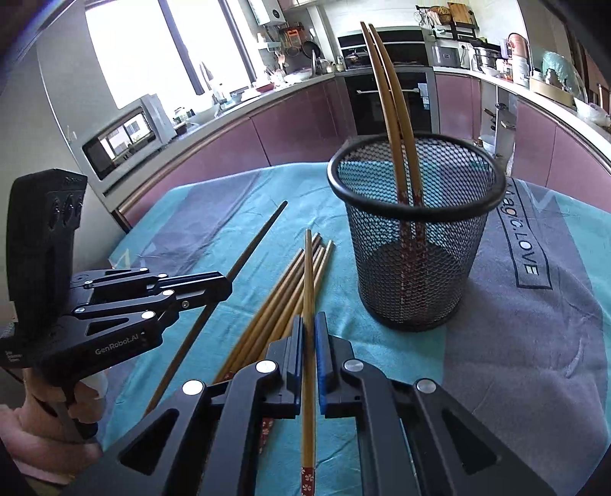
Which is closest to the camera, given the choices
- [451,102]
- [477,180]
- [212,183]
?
[477,180]

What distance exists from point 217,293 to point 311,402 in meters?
0.095

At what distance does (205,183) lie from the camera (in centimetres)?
39.5

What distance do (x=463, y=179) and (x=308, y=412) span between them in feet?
0.484

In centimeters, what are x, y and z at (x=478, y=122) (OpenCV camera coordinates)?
(143.9, -119.6, 130.4)

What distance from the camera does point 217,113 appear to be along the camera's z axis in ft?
3.040

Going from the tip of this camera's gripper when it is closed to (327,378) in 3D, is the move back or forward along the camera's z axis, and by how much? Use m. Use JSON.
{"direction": "back", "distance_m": 0.057}

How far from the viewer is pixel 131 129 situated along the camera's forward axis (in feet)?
1.845

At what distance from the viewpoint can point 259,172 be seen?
340mm

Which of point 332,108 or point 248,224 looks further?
point 332,108

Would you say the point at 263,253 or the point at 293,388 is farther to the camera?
the point at 263,253

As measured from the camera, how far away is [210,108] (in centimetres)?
88.4

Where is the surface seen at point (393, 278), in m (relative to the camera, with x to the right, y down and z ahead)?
(0.042, 0.007, 0.109)

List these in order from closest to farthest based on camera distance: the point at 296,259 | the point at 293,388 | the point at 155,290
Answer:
the point at 293,388
the point at 155,290
the point at 296,259

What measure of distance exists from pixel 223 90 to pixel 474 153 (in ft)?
5.628

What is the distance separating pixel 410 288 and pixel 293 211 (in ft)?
0.585

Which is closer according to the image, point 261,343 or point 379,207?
point 379,207

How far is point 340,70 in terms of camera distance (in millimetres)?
1697

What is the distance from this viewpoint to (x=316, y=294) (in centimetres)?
17.5

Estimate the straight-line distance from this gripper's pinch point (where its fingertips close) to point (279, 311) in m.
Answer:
0.046

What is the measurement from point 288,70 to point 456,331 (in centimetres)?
247.7

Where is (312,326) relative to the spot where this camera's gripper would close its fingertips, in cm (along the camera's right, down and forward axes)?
(0.1, -0.5, -1.4)

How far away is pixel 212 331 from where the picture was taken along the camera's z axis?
0.179 meters

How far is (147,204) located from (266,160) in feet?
2.141

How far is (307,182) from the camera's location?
28.9cm

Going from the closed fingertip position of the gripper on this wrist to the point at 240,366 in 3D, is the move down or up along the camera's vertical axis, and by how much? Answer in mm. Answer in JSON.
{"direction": "down", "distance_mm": 34}

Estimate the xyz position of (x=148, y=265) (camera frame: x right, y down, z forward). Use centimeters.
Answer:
(-23.0, 0.2, 28.3)
